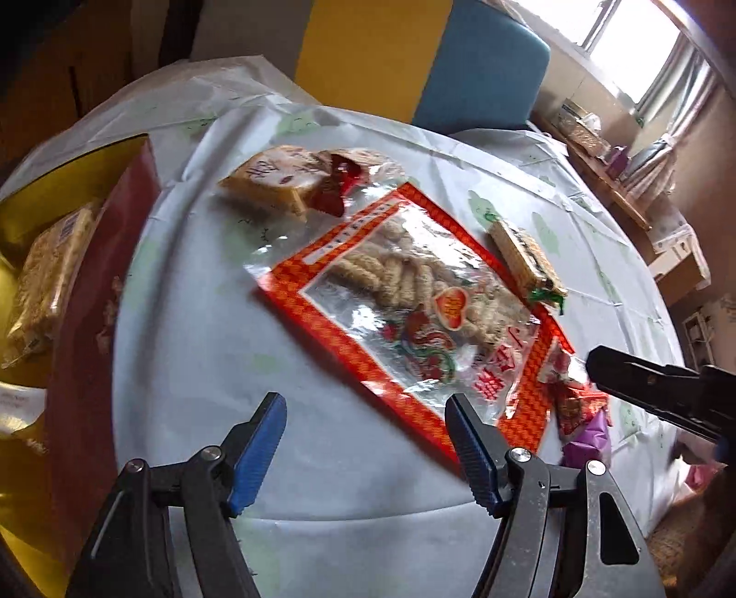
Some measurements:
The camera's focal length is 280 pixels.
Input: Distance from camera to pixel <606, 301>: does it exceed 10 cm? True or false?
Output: True.
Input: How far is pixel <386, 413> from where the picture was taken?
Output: Approximately 13.3 cm.
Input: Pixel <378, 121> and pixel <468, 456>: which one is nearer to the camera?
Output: Pixel <468, 456>.
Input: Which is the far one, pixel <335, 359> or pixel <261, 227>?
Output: Pixel <261, 227>.
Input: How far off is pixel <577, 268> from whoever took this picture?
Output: Approximately 26.5 cm.
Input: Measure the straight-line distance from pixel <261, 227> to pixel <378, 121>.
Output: Approximately 23.7 cm.
